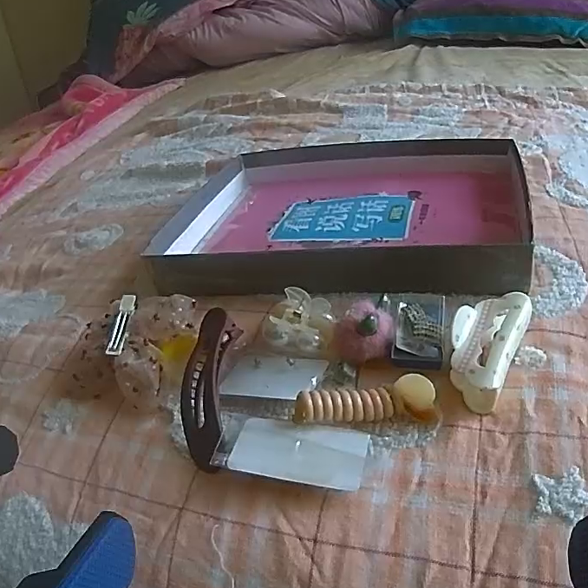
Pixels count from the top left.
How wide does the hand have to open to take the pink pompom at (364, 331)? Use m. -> Roughly 0.036 metres.
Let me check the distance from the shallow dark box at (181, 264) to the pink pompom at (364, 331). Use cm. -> I'd say 17.1 centimetres.
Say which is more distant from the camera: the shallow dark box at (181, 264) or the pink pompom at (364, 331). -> The shallow dark box is the farther one.
